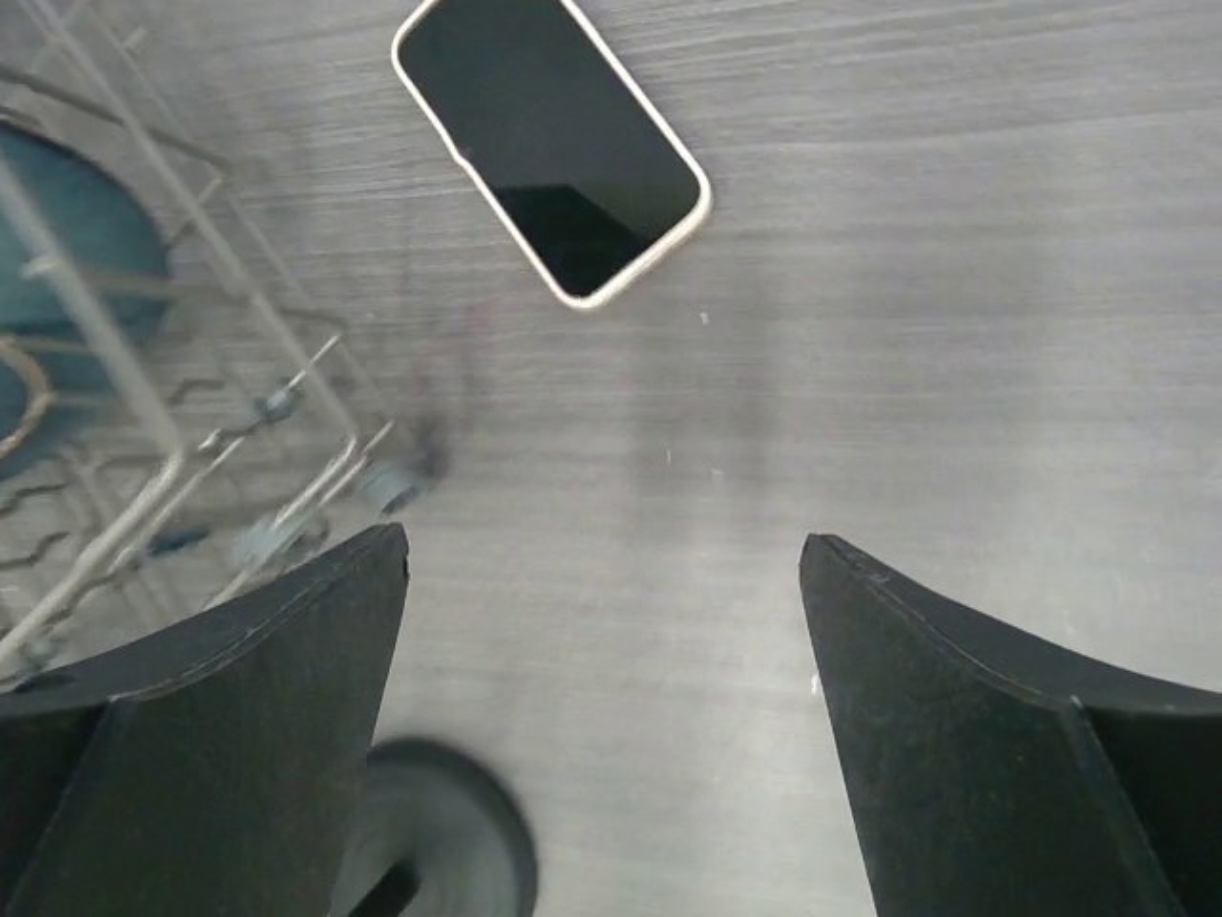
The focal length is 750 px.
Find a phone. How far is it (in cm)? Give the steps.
Pixel: (592, 182)
Endpoints: (476, 182), (622, 69)
Span in pixels = sqrt((622 - 476)^2 + (182 - 69)^2) = 185 px
Physical span: about 7.6 cm
Distance from the camera = focal length * physical span / span in pixels = 750 * 7.6 / 185 = 30.8 cm
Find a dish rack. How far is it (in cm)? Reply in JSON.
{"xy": [243, 444], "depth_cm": 35.9}
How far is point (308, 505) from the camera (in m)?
0.266
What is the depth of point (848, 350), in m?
0.287
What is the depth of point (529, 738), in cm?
32.9
